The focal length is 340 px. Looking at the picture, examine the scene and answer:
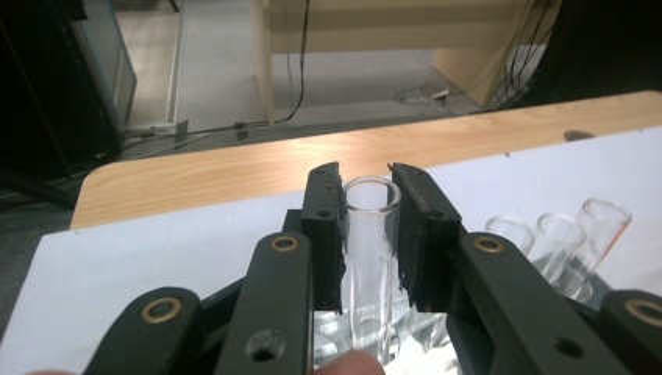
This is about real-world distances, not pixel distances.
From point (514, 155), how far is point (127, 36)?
2.746m

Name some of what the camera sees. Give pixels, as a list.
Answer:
- clear glass test tube (370, 241)

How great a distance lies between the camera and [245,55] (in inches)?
86.70

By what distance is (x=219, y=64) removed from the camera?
81.66 inches

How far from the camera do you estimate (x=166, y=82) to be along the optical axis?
186.8 centimetres

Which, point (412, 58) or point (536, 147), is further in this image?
point (412, 58)

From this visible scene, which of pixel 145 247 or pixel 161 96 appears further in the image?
pixel 161 96

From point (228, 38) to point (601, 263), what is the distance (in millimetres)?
2619

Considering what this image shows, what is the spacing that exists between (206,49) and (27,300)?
2374mm

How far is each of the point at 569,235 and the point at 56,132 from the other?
1.448 metres

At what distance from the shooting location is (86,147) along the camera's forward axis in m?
1.203

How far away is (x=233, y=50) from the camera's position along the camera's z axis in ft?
7.382

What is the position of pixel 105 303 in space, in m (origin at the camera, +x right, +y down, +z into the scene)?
(-0.136, 0.070, 0.202)

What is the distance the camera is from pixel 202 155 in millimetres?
346

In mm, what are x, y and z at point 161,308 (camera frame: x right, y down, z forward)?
(-29, 21, 58)

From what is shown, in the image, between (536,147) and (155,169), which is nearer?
(155,169)

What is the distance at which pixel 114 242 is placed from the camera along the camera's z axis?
9.22 inches

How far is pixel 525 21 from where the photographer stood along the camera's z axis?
1.532 metres
